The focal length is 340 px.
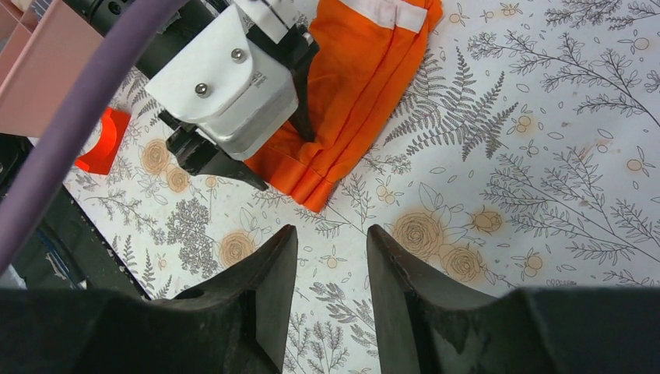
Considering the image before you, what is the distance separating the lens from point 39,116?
377 mm

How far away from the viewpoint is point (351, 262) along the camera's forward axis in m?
0.295

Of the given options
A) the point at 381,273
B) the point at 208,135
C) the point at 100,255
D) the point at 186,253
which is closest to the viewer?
the point at 381,273

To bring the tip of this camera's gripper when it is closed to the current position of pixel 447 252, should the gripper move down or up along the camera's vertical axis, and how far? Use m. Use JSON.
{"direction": "down", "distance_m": 0.031}

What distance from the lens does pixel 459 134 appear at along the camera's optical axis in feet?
0.909

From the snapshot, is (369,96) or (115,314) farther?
(369,96)

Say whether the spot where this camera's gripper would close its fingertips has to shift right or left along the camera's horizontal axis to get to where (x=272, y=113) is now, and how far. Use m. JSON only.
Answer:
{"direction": "left", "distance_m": 0.025}

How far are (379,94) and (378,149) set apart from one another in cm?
4.6

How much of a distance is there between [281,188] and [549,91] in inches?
8.95

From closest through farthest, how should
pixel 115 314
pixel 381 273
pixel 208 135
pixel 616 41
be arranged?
1. pixel 115 314
2. pixel 381 273
3. pixel 208 135
4. pixel 616 41

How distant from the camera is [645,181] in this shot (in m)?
0.236

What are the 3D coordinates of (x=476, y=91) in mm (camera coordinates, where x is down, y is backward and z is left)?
(-82, -276, -118)

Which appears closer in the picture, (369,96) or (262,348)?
(262,348)

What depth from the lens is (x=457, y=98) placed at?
0.280 metres

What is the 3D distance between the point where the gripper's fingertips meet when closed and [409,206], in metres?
0.150

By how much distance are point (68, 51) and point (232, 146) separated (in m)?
0.348

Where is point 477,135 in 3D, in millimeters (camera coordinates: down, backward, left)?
(-45, -273, -117)

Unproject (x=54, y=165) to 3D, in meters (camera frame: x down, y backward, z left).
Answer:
(-0.005, -0.068, 0.057)

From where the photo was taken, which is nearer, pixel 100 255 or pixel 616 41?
pixel 616 41

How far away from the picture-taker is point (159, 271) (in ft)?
1.168

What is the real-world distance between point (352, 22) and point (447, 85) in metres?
0.096

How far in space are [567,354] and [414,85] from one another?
0.942ft

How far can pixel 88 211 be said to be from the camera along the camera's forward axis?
0.394 m

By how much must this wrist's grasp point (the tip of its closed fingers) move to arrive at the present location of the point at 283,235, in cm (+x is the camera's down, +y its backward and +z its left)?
(-0.2, 2.3, 1.8)

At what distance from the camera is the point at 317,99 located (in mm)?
292

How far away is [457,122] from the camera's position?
27.8 cm

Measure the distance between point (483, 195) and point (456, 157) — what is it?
0.038 meters
